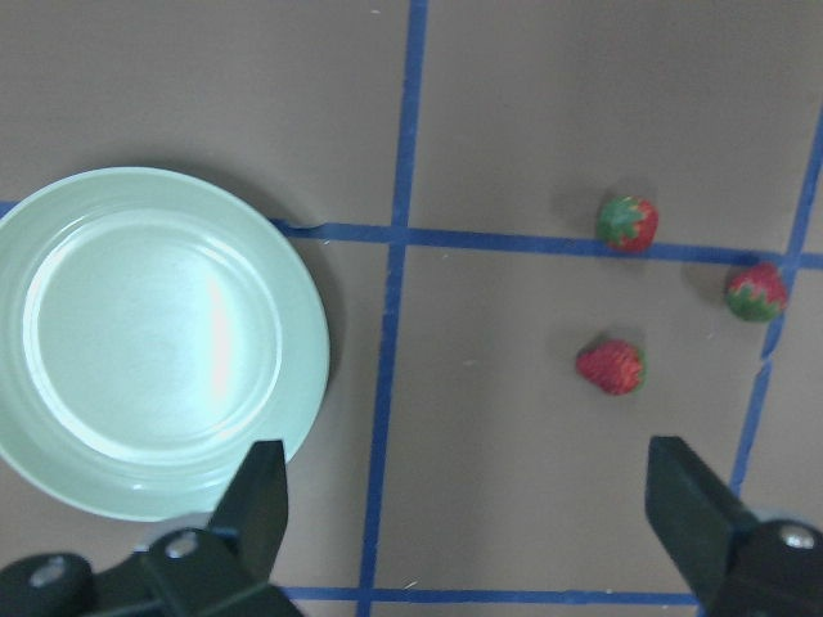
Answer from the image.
By how much should the gripper move forward to bring its tips level with the pale mint-green plate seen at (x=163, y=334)? I need it in cm.

Roughly 17.9cm

L/R offset to the strawberry seen at (x=612, y=365) from the tips? I need it in cm.

Right: 9.3cm

What is the depth gap between the gripper fingertips and the strawberry seen at (x=612, y=365), along the approach direction only? I need it in cm.

Roughly 18.4cm

How much left-right adjustment before the fingers are lined up with the pale mint-green plate? I need it in cm.

Left: 16.2cm

